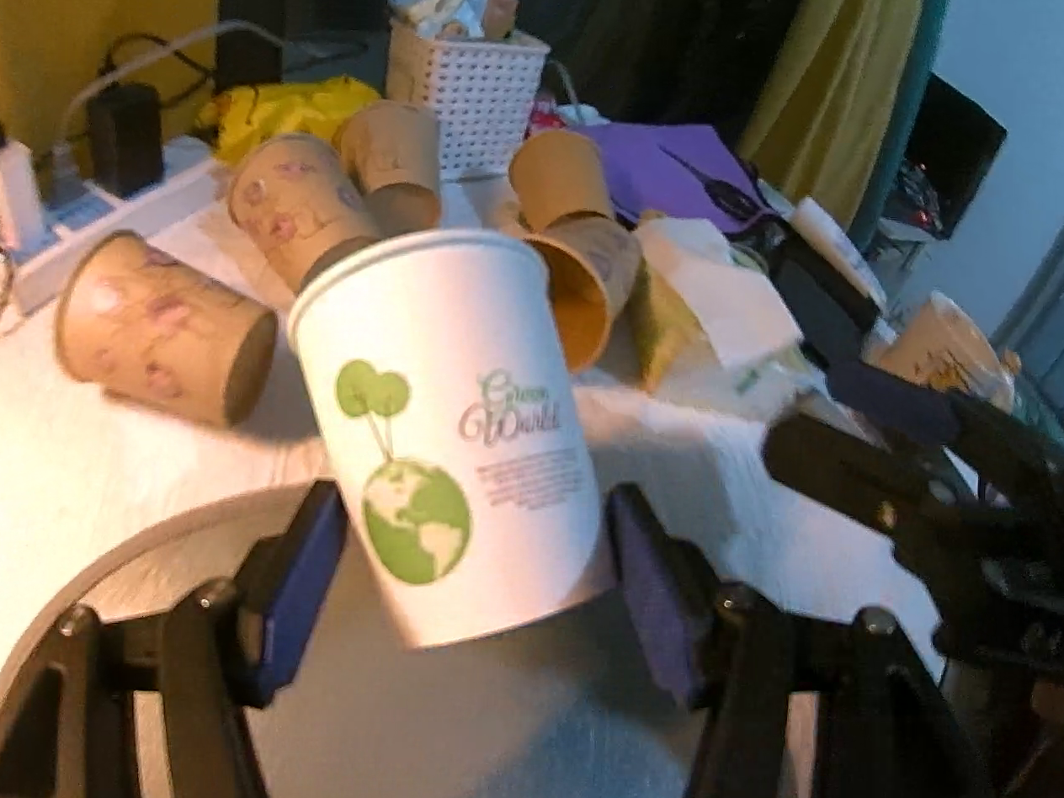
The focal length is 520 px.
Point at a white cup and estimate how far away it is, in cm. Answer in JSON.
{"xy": [426, 346], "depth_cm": 11.0}
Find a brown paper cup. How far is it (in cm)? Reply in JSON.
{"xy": [146, 327], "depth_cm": 16.6}
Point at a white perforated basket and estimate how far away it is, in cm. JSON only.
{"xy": [477, 87], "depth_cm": 33.4}
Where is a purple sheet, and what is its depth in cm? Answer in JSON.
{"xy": [678, 171], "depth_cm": 41.1}
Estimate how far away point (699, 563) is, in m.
0.08
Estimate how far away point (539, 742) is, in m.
0.14
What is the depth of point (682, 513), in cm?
21.9
